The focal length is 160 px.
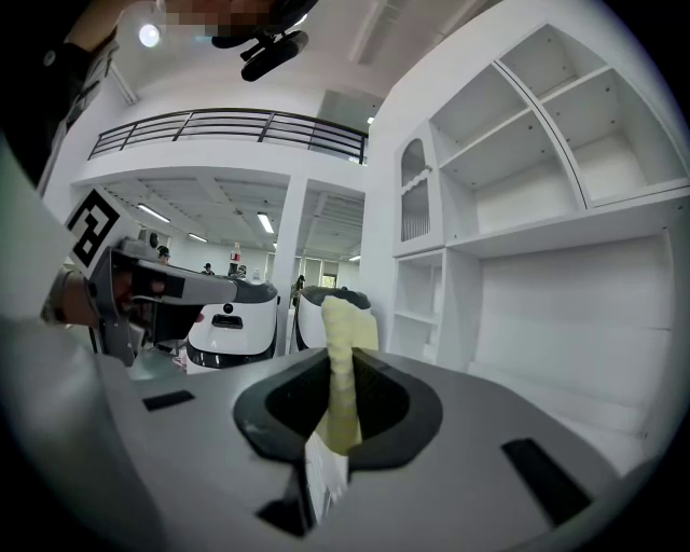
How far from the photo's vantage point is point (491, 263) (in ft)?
1.700

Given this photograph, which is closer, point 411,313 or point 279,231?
point 411,313

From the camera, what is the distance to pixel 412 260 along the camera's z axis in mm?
682

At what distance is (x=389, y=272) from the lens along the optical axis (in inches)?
50.47

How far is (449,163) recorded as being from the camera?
47.3 centimetres

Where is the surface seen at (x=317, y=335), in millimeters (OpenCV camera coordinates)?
(-173, 406, 985)

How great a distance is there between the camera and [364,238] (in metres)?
1.903

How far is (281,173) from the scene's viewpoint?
1737 millimetres

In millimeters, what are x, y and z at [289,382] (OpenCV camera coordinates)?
(-24, 48, 61)

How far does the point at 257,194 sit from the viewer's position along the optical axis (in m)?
2.593

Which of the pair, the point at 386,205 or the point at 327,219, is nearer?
the point at 386,205

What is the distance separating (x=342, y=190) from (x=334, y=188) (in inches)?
4.20

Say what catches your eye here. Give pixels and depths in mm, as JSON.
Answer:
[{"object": "cloth", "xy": [343, 368], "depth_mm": 90}]

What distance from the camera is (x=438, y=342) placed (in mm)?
458

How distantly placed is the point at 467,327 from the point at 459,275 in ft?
0.661

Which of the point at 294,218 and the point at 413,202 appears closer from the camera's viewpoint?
the point at 413,202

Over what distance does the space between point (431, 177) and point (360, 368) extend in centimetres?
70.4

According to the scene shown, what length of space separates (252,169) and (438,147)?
6.613 feet
